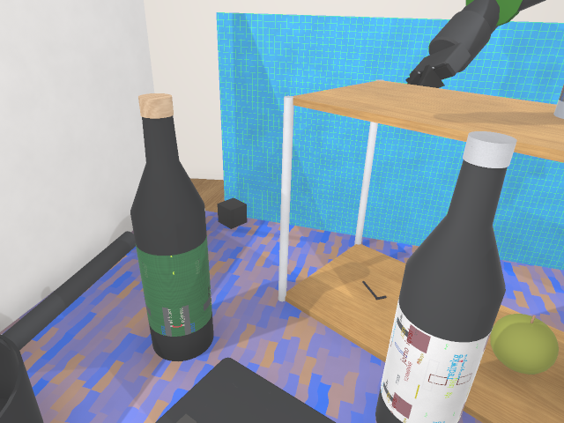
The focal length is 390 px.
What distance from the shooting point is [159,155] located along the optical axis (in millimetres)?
370

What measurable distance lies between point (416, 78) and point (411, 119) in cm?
32.1

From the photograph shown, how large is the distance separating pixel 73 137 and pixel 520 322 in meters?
0.64

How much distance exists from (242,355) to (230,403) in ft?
0.25

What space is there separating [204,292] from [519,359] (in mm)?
356

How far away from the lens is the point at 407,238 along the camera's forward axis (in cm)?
105.2

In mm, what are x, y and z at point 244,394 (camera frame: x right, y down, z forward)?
(-40, 194, 411)

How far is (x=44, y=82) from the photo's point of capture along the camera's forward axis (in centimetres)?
51.1

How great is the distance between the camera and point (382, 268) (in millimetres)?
631

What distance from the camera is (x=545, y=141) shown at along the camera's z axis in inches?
11.91

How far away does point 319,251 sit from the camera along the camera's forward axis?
0.69 meters

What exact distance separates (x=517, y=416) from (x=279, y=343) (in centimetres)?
26.6

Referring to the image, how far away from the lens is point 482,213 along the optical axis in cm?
27.4

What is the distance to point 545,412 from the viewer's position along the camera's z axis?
0.41 metres

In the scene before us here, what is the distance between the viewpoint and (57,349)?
47.4 centimetres

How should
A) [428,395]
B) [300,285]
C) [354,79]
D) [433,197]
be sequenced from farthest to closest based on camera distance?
[433,197] → [354,79] → [300,285] → [428,395]

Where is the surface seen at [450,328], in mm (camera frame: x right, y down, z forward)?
(128, 89, 295)

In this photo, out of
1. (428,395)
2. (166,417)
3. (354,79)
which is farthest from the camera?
(354,79)

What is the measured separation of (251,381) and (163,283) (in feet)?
0.47

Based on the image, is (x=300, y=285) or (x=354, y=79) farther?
(x=354, y=79)

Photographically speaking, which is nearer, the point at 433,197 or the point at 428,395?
the point at 428,395

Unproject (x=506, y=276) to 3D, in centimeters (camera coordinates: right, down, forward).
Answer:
(36.7, 10.6, 63.5)
